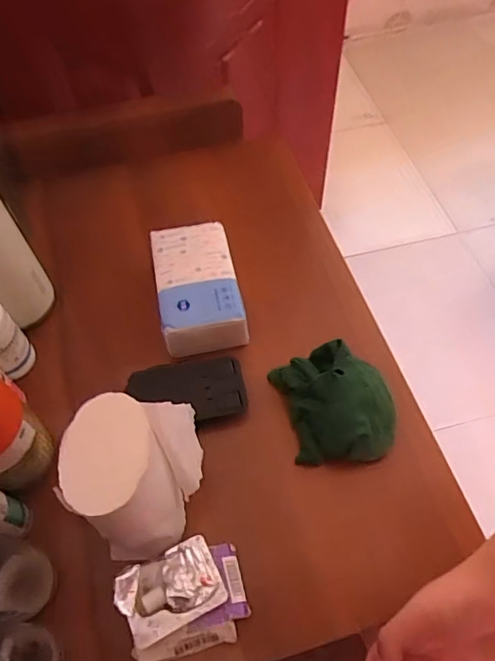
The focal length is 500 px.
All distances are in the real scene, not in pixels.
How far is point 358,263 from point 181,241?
104.3 centimetres

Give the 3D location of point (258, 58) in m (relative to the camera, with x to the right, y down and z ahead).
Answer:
(0.027, -0.662, 1.206)

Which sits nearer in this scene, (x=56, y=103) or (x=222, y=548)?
(x=222, y=548)

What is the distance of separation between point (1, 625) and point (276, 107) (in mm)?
1441

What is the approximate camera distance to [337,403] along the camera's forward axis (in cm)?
47.1

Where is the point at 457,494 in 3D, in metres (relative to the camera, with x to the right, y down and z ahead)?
(0.219, 0.171, 0.516)

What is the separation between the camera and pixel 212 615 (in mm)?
408

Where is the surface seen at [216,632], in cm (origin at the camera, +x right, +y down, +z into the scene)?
(-2.5, 25.0, 41.2)

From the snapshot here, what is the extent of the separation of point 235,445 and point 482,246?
1323mm

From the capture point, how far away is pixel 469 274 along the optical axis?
5.146 ft

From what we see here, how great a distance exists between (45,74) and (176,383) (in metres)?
0.96

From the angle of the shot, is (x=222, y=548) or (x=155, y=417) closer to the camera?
(x=155, y=417)

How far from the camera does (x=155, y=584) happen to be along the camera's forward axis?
0.42 meters

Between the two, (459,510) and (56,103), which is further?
(56,103)

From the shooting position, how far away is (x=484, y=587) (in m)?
0.34

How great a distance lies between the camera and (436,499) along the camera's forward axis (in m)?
0.52

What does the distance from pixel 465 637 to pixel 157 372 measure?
1.166 feet

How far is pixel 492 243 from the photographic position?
154.7 cm

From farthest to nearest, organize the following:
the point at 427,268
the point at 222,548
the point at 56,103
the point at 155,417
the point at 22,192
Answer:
the point at 427,268 > the point at 56,103 > the point at 22,192 > the point at 222,548 > the point at 155,417

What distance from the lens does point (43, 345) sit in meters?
0.60

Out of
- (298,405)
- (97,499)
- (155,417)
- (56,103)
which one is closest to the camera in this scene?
(97,499)

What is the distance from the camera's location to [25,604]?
1.412 feet

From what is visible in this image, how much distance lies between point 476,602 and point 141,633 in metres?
0.25
